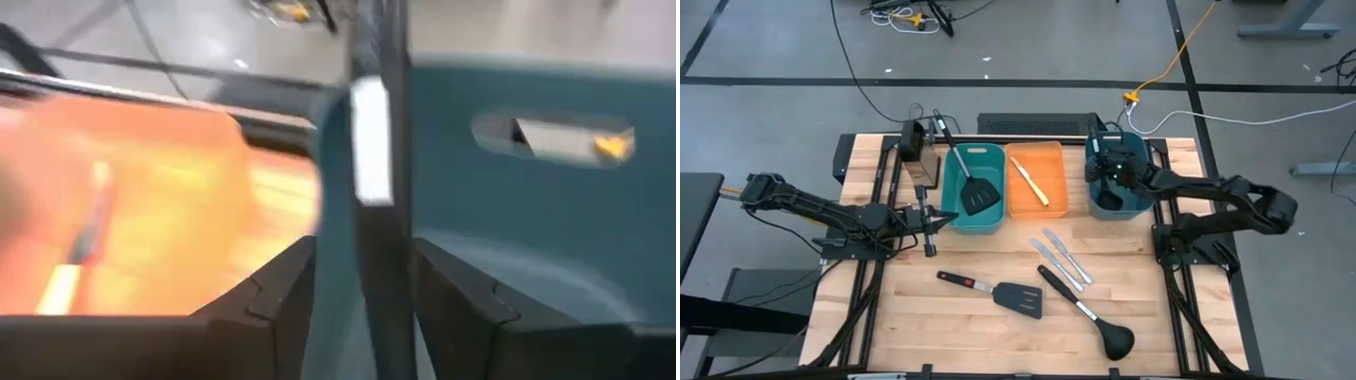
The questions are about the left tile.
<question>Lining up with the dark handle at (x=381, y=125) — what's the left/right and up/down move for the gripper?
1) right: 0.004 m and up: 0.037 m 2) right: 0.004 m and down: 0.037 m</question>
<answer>1</answer>
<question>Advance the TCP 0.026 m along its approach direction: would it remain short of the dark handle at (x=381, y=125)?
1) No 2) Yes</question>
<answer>1</answer>
